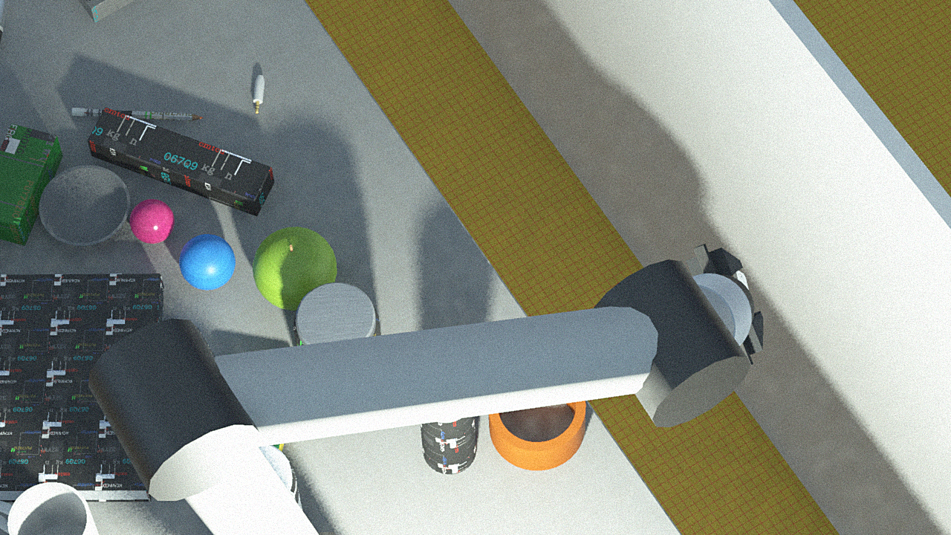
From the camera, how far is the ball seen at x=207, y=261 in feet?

9.5 ft

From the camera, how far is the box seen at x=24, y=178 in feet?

9.7 ft

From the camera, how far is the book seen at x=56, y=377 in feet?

9.4 ft

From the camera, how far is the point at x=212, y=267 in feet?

9.5 ft

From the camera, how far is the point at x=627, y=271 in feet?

12.0 ft

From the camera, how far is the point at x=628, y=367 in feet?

7.6 ft

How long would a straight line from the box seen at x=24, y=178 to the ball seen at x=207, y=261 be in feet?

0.7 ft

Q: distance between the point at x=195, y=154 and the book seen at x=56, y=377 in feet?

0.9 ft

